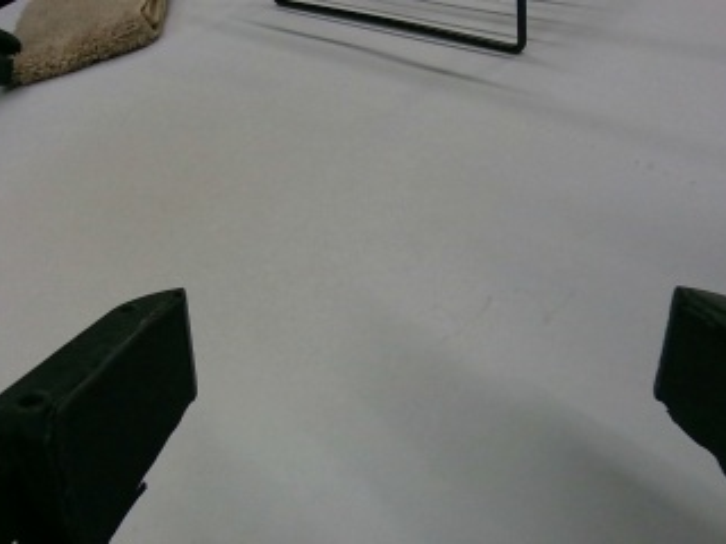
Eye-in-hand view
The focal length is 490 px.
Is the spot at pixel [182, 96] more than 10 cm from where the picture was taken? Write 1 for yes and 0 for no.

1

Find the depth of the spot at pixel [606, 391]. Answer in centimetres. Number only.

13.0

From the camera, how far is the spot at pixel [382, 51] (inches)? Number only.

10.7

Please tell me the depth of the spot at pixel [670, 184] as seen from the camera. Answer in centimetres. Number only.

16.6

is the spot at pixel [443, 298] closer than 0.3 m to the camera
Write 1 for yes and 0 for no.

1

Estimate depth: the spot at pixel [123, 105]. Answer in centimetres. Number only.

30.9

